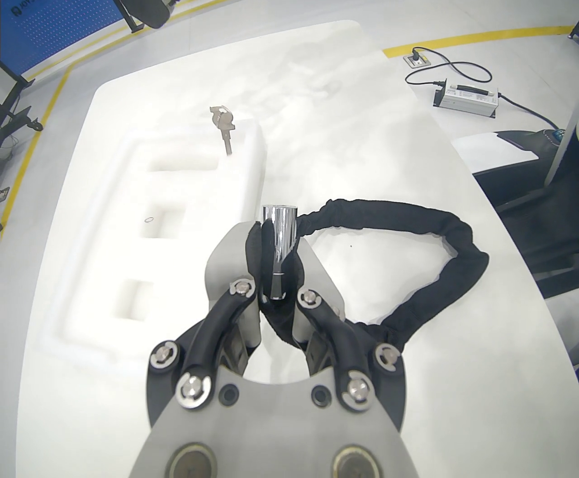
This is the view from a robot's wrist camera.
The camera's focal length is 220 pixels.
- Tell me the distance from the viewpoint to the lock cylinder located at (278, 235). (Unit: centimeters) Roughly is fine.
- It's roughly 11 centimeters from the lens.
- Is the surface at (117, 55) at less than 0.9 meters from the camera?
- no
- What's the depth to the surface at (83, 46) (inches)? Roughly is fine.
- I'd say 83 inches.
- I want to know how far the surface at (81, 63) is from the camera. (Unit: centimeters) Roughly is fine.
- 209 centimeters or so.
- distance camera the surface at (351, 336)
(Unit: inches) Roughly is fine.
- 3 inches.
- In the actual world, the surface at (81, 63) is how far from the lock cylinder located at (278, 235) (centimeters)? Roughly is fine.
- My estimate is 348 centimeters.
